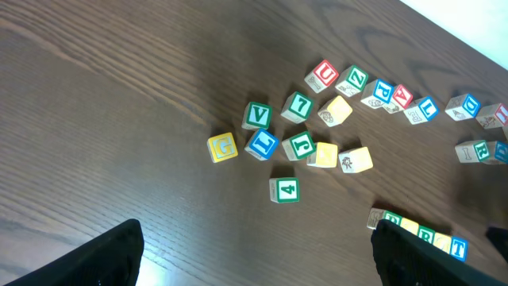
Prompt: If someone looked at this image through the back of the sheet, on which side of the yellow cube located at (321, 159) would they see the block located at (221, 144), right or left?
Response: Right

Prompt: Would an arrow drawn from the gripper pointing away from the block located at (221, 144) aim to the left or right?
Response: Right

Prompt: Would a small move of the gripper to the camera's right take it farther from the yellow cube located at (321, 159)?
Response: No

